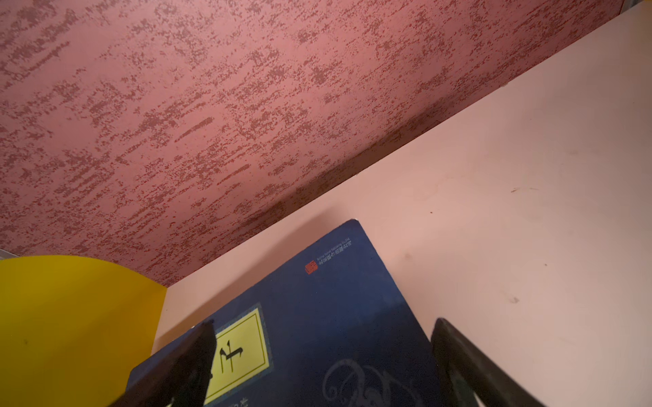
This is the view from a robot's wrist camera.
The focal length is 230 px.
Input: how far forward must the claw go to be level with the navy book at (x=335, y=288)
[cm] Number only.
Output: 2.8
